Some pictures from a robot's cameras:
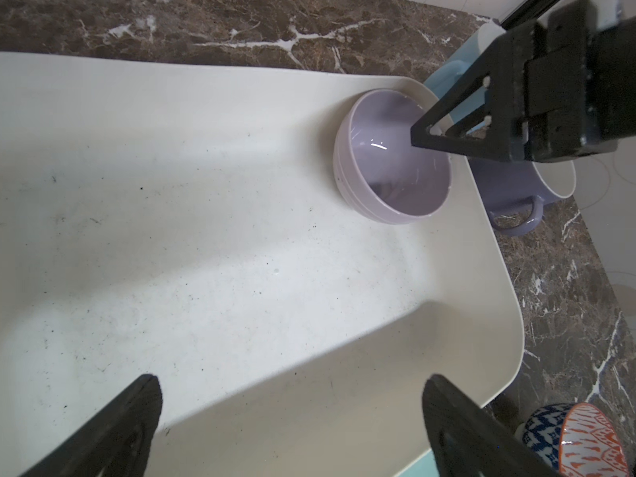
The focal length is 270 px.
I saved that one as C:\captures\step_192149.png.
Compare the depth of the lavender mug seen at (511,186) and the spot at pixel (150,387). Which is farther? The lavender mug seen at (511,186)
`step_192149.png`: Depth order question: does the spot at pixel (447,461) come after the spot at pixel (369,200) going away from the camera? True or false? False
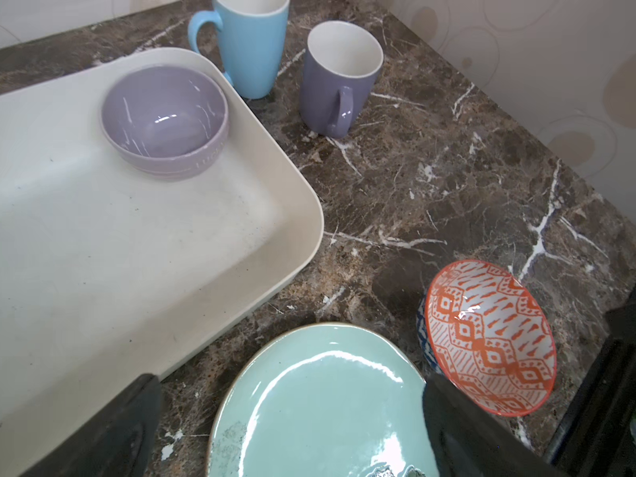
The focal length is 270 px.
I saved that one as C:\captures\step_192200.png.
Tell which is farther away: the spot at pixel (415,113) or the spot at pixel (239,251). The spot at pixel (415,113)
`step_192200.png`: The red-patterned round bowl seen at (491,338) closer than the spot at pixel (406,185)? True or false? True
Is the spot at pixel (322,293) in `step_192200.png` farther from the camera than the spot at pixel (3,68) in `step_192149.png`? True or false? True
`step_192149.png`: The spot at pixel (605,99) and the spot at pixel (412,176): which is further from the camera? The spot at pixel (412,176)
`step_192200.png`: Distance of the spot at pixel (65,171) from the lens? 258 mm
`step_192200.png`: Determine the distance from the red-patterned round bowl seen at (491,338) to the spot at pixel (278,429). 222 mm
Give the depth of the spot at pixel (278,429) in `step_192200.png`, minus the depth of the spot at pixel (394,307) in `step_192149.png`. -59 mm
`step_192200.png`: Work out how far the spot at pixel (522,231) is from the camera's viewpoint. 371 mm
